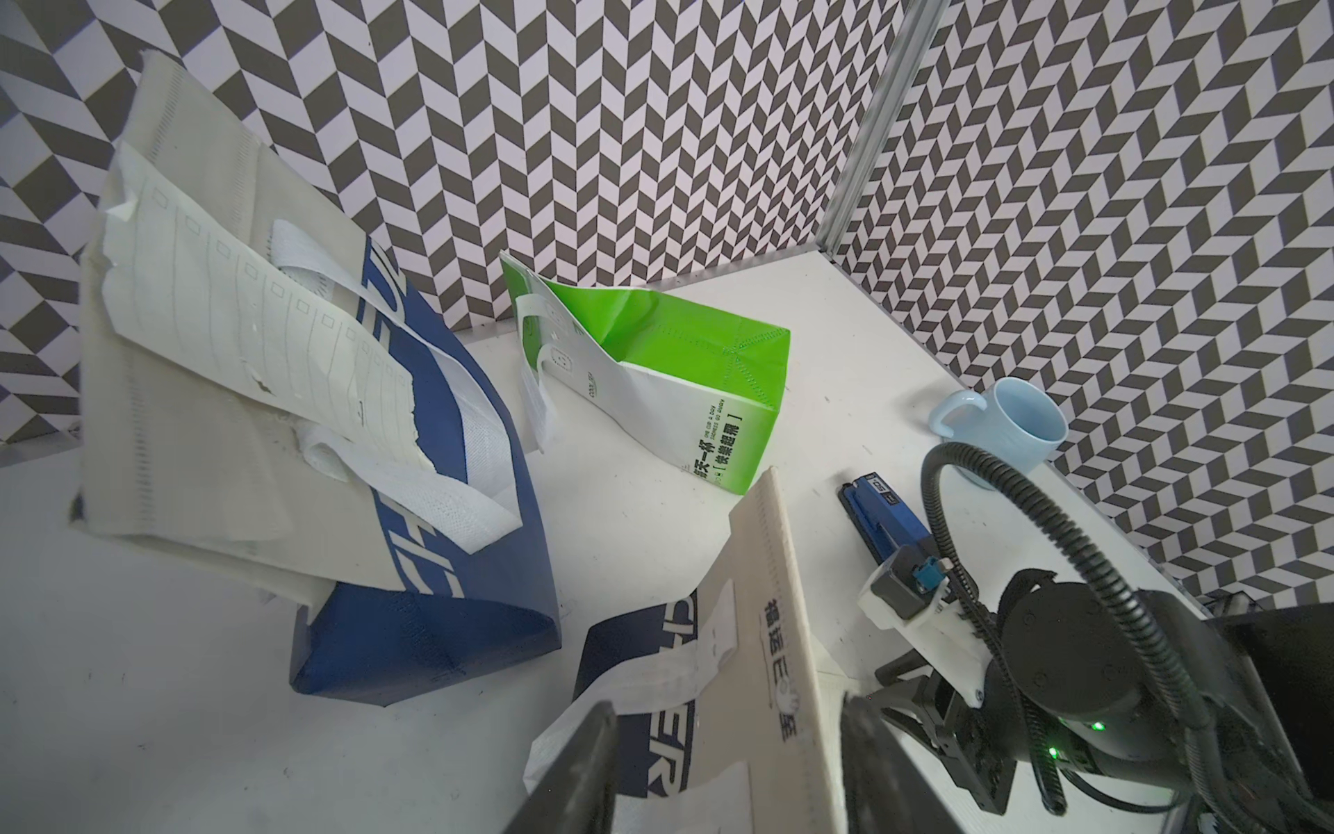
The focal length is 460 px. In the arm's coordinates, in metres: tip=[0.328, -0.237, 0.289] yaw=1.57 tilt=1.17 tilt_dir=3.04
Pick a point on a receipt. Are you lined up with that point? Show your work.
Receipt: pixel (196, 297)
Spot straight below the gripper: (608, 811)
Error right in the picture ≈ -0.161 m
Error up in the picture ≈ 0.106 m
Picture right, in the arm's axes = (cos(yaw), sin(yaw)) = (cos(1.57), sin(1.57)) = (0.001, 1.000)
Picture up, in the arm's axes = (-sin(yaw), cos(yaw)) = (-1.000, 0.001)
Move = error right × picture right + error up × picture up = -0.161 × (0.001, 1.000) + 0.106 × (-1.000, 0.001) = (-0.106, -0.161) m
New position = tip + move = (0.328, -0.237) + (-0.106, -0.161) = (0.222, -0.398) m
Distance to move = √((-0.106)² + (-0.161)²) = 0.193 m
Lined up (within 0.02 m)? 0.193 ≥ 0.02, so no
